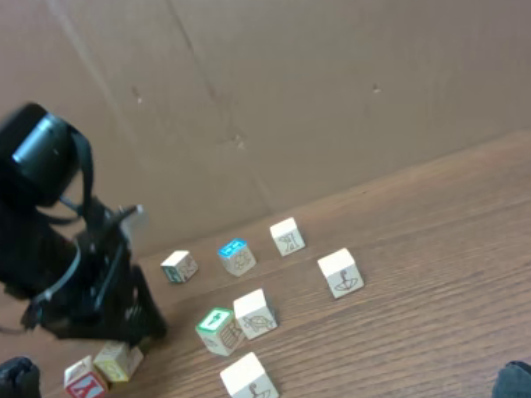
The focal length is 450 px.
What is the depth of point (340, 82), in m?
0.557
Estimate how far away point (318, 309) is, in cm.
41.9
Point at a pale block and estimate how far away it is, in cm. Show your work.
Pixel: (250, 387)
Opposite edges: (231, 397), (267, 373)
Size in the image = √((267 − 231)² + (397 − 373)²) = 43 px
True size ≈ 3.1 cm
Depth = focal length × true size / size in the image = 450 × 3.1 / 43 = 32.4 cm
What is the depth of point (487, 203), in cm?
44.9
